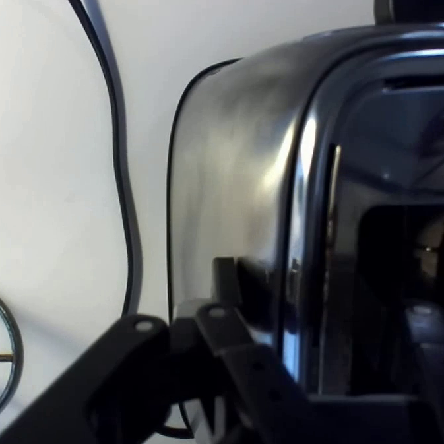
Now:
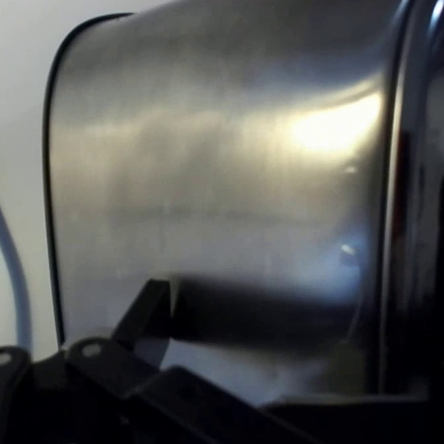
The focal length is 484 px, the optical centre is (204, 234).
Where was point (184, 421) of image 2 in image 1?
on the gripper
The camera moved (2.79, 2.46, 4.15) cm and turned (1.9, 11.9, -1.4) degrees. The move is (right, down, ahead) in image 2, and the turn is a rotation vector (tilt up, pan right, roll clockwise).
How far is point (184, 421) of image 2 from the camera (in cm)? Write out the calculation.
Match in image 1: it moves with the camera, so can't triangulate
Depth by eye ~ 8.3 cm
